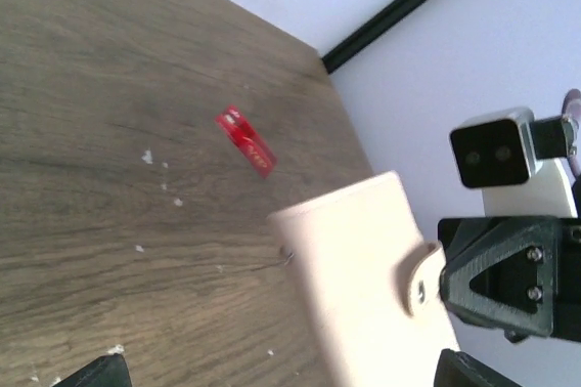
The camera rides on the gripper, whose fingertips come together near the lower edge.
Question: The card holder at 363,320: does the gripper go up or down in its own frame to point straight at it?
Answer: down

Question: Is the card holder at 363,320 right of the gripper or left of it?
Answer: right

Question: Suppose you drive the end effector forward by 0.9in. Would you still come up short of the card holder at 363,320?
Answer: Yes.

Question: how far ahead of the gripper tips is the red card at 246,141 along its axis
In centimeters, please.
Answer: 38.9

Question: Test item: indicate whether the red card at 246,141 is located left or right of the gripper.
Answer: left

